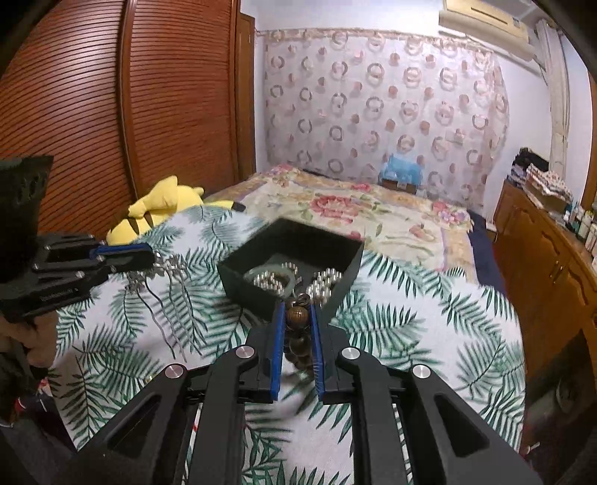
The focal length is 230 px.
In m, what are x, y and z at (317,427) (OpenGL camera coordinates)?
(0.017, -0.151, -0.155)

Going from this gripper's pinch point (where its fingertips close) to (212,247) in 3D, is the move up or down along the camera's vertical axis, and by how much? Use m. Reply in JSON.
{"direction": "up", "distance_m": 0.044}

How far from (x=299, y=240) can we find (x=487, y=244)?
113.5 centimetres

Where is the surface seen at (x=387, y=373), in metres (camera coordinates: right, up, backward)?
(0.030, -0.040, -0.064)

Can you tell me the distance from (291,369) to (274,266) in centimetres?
14.7

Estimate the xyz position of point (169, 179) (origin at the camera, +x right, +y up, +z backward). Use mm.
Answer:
(-458, 260, -705)

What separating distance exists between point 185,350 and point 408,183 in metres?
1.958

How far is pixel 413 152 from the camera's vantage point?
5.498ft

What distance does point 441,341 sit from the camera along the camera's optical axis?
215 millimetres

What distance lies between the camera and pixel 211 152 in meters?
1.155

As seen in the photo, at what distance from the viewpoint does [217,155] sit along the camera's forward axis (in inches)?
47.67

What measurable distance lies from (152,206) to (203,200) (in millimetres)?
395

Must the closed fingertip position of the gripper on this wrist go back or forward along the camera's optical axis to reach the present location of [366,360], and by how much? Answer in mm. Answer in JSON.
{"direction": "back", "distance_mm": 57}

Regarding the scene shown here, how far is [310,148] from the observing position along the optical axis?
6.787 feet

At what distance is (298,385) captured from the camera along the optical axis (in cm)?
19.0

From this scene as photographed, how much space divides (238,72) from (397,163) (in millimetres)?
1462

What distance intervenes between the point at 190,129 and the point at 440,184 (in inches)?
75.93

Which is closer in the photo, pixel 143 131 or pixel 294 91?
pixel 143 131

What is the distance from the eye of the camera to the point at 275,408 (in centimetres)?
17.0

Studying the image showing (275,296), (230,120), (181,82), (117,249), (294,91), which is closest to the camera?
(117,249)

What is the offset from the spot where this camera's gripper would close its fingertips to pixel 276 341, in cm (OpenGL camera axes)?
(-0.9, 0.1, 4.3)

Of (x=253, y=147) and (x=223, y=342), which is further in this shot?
(x=253, y=147)

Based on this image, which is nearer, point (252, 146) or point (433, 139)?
point (433, 139)

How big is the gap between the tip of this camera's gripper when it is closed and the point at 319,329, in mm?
35

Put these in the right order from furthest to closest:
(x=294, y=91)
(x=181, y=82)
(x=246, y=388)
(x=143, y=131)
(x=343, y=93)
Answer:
(x=294, y=91) > (x=343, y=93) > (x=181, y=82) > (x=143, y=131) > (x=246, y=388)

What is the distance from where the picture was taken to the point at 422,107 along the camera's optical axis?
1424 mm

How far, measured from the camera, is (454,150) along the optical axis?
57.61 inches
